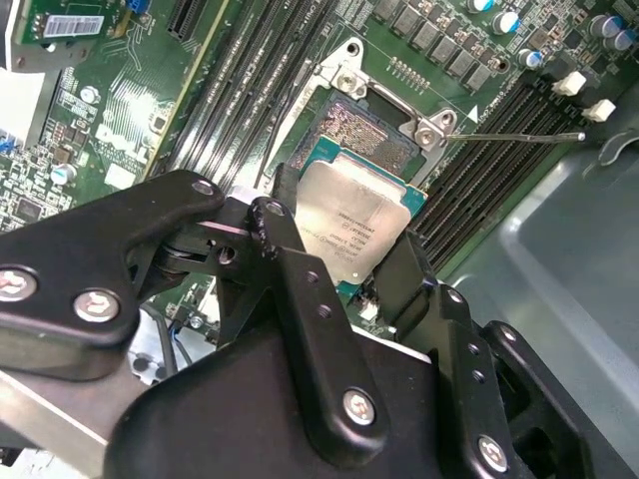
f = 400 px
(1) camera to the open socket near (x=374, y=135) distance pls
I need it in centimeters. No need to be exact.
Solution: around 19 cm
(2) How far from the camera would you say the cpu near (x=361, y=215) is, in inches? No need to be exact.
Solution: around 6 in
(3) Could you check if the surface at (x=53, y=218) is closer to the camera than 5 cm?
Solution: no
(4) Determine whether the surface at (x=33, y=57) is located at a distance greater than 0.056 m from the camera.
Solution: yes
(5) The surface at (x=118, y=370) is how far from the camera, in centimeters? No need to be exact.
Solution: around 6 cm
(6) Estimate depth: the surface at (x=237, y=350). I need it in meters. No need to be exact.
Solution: around 0.07 m
